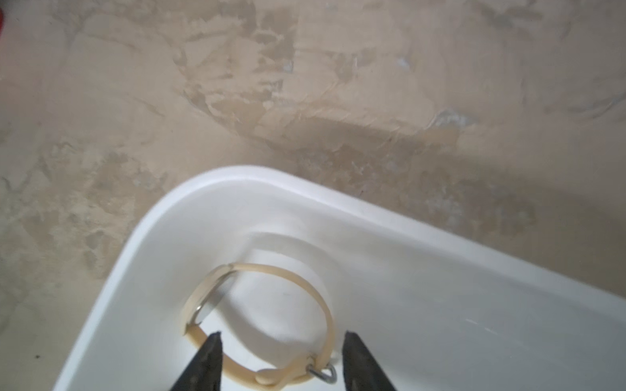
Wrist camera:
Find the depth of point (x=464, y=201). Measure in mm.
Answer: 159 mm.
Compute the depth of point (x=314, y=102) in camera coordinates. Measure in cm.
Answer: 18.7 cm.
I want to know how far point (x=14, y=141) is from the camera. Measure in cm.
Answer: 21.1 cm.
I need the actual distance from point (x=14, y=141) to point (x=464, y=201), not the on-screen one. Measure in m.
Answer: 0.358 m.
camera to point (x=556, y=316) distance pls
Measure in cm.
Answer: 9.7 cm.
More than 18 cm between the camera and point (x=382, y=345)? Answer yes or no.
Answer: No.
